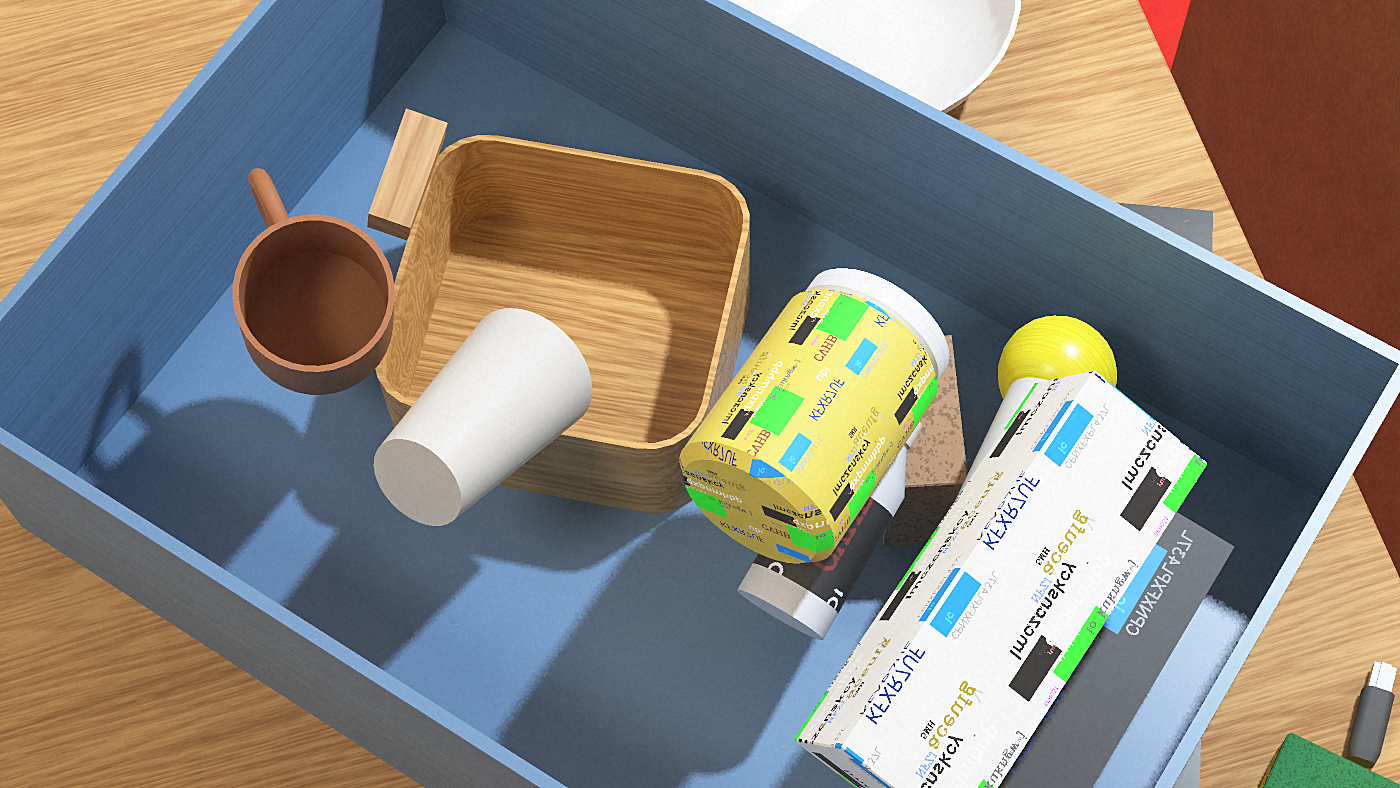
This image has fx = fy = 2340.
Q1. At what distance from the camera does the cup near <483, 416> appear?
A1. 1.1 m

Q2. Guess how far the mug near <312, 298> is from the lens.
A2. 1.2 m

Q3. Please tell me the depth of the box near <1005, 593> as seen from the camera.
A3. 1.0 m

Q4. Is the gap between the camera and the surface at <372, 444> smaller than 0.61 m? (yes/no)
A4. No

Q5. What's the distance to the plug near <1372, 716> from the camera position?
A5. 1.2 m

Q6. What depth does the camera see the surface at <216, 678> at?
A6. 1.2 m

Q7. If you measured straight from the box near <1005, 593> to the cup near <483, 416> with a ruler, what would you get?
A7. 0.3 m

